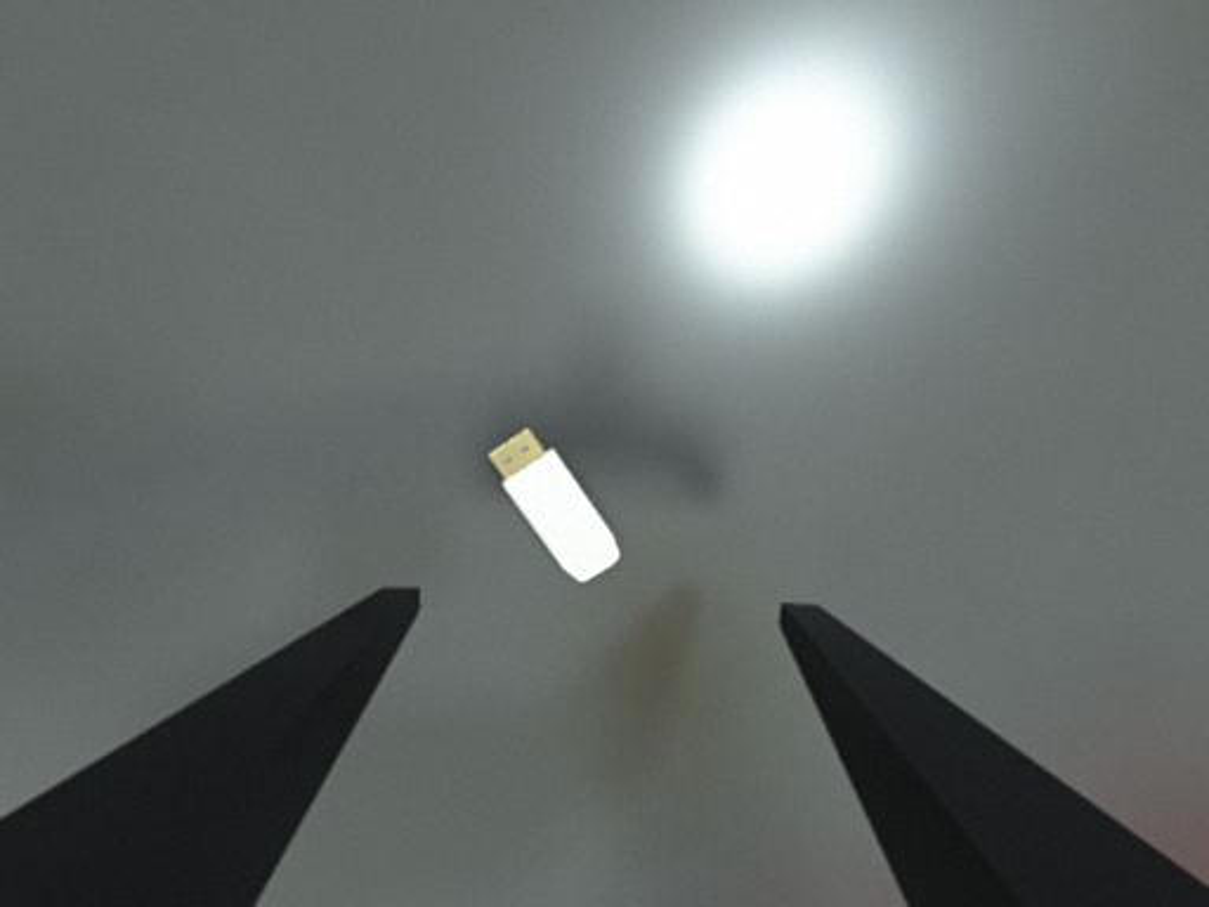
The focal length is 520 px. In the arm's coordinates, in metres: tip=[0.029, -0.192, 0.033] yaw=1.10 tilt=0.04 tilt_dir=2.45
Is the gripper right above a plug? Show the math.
Plug: pixel (556, 506)
Going straight down, the gripper lands at: (601, 544)
Offset right in the picture ≈ -0.014 m
Offset up in the picture ≈ 0.011 m
Picture right, in the arm's axes = (cos(yaw), sin(yaw)) = (cos(1.10), sin(1.10)) = (0.454, 0.891)
Picture up, in the arm's axes = (-sin(yaw), cos(yaw)) = (-0.891, 0.454)
Move = offset right × picture right + offset up × picture up = -0.014 × (0.454, 0.891) + 0.011 × (-0.891, 0.454) = (-0.016, -0.007) m
New position = tip + move = (0.029, -0.192) + (-0.016, -0.007) = (0.013, -0.199) m
Length of the move = √((-0.016)² + (-0.007)²) = 0.017 m
Lined up (within 0.02 m)? 0.017 < 0.02, so yes
